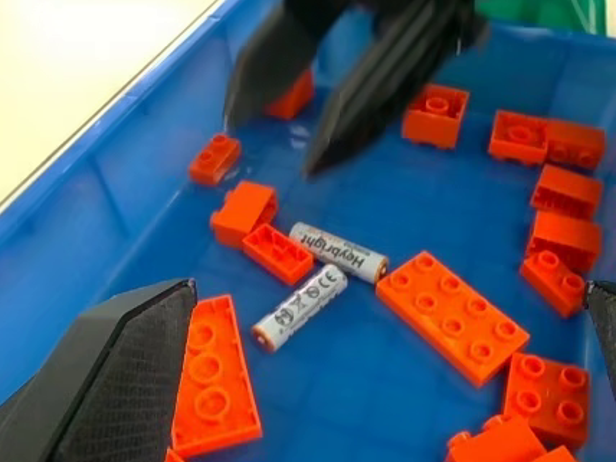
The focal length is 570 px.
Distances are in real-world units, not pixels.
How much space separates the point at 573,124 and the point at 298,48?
0.166 metres

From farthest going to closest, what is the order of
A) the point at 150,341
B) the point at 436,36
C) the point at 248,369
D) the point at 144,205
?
the point at 144,205 > the point at 248,369 > the point at 436,36 > the point at 150,341

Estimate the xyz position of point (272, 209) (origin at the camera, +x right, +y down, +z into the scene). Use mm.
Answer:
(-17, -10, 279)

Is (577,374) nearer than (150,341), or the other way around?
(150,341)

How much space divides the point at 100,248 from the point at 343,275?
105 millimetres

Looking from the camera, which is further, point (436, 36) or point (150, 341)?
point (436, 36)

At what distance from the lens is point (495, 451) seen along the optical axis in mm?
181

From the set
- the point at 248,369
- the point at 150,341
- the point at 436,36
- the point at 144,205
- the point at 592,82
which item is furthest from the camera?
the point at 592,82

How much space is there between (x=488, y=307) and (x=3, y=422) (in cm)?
19.6

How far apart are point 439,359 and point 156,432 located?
16.3 cm

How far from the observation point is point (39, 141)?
0.330 meters

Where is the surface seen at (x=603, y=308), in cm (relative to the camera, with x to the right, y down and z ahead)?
(5.1, 1.3, 9.4)

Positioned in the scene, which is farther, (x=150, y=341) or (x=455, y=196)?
(x=455, y=196)

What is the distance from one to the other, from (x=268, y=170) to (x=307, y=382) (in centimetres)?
12.7

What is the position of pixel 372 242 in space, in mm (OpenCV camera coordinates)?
(31, 6, 269)

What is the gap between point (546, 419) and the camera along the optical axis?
19.5cm

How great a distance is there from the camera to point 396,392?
214 mm

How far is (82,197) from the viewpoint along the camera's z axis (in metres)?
0.230

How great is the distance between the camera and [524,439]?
18.3cm

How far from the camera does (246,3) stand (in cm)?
32.7

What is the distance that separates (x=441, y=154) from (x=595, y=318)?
8.74 inches

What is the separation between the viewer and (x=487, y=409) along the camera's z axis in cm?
20.8

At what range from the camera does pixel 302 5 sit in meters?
0.235
